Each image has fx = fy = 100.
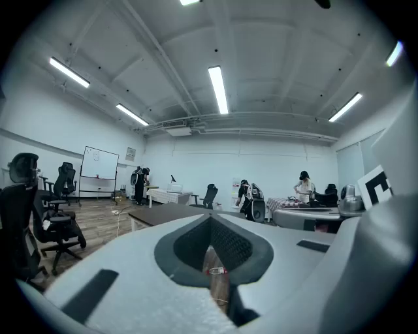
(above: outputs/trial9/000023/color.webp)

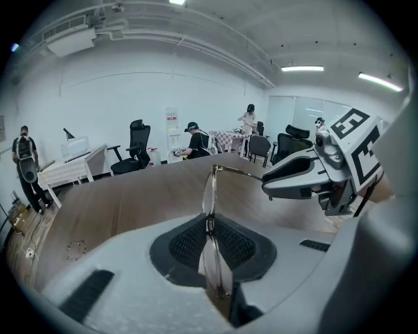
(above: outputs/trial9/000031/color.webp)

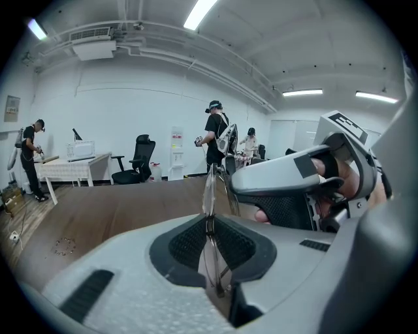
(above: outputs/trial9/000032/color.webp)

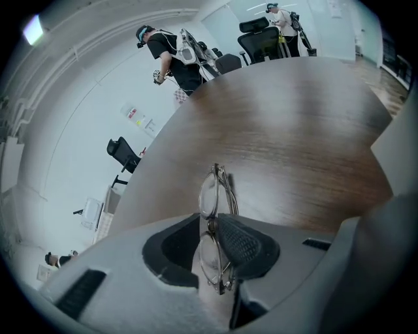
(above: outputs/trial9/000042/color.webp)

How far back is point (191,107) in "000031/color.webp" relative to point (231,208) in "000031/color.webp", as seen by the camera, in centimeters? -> 182 centimetres
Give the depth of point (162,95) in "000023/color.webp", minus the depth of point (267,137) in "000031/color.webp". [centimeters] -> -148 centimetres
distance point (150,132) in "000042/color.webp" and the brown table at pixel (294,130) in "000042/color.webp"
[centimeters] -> 210 centimetres
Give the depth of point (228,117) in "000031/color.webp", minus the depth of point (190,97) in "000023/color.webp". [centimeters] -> 47 centimetres
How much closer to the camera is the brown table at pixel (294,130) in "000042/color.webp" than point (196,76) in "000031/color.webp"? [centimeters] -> 180 centimetres
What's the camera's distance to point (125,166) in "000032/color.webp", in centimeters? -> 178 centimetres
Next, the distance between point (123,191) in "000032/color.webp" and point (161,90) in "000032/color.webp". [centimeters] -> 233 centimetres
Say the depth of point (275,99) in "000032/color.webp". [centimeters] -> 329 centimetres
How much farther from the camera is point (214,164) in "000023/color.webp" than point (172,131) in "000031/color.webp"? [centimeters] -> 136 centimetres
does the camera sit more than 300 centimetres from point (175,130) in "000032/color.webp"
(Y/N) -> N
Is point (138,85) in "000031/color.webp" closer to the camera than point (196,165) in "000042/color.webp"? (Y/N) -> N
